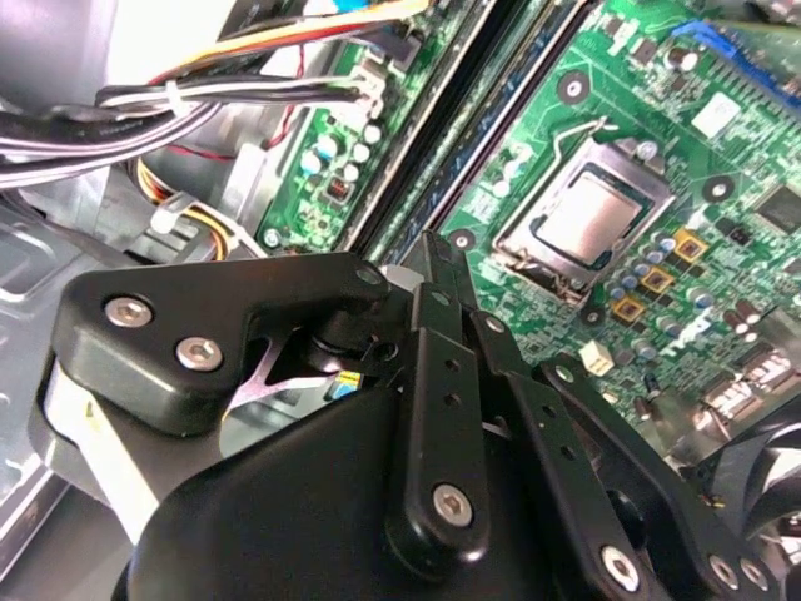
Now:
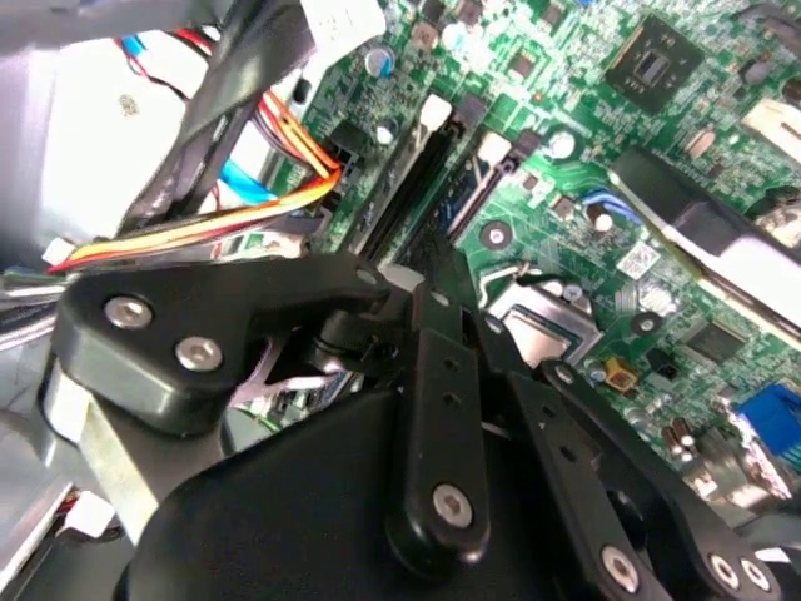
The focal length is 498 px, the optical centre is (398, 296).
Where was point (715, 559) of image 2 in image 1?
on the gripper
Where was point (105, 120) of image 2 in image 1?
out of view
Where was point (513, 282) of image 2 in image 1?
[588, 138]
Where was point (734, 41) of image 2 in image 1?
out of view
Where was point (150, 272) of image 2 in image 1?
on the gripper
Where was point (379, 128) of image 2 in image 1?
out of view
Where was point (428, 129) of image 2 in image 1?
out of view
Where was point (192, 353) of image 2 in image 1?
on the gripper
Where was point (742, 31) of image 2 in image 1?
out of view
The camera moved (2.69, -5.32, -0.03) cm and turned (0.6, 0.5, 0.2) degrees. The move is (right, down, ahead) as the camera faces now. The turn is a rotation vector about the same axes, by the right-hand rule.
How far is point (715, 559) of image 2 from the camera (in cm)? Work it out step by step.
Match in image 1: it moves with the camera, so can't triangulate
Depth by eye ≈ 8.2 cm
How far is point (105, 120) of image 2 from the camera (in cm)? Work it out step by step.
Match in image 1: out of view, so can't triangulate
Depth by eye ≈ 18.7 cm
